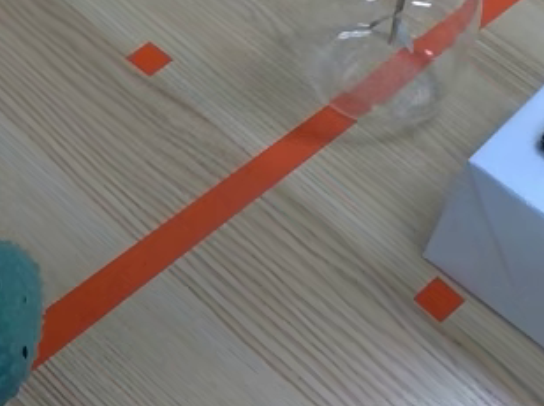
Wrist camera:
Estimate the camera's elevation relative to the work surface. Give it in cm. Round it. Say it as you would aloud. thirty centimetres
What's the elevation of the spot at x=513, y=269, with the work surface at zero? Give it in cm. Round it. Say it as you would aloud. four centimetres
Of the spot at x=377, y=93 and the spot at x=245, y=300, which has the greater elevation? the spot at x=377, y=93
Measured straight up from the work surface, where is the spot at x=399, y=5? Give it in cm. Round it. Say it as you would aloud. eight centimetres
